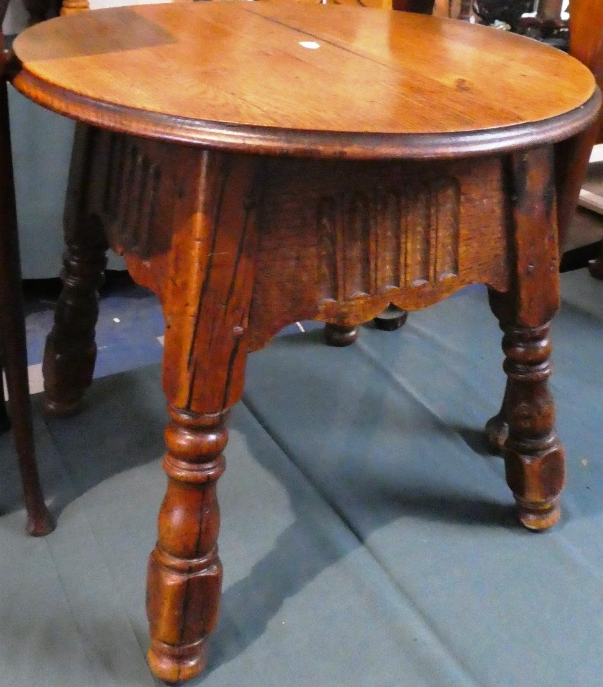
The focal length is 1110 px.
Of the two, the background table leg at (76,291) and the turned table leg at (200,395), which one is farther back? background table leg
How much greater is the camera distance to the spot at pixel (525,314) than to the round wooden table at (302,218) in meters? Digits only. 0.16
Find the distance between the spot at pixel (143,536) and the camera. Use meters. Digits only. 1.27
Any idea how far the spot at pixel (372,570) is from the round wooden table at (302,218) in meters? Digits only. 0.44
